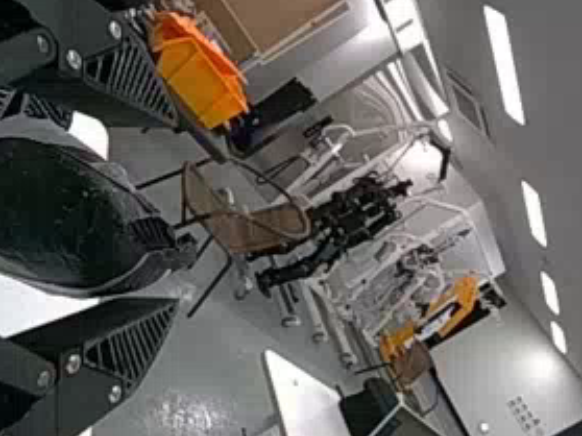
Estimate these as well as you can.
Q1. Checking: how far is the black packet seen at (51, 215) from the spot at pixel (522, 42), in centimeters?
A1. 409.1cm

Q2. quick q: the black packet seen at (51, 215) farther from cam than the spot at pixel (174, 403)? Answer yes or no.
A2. no

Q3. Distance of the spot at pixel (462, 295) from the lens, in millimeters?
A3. 5921mm

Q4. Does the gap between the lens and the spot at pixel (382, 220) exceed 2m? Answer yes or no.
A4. yes

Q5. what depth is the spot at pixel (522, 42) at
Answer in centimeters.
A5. 346.1cm

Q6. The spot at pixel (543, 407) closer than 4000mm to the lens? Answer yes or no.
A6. no

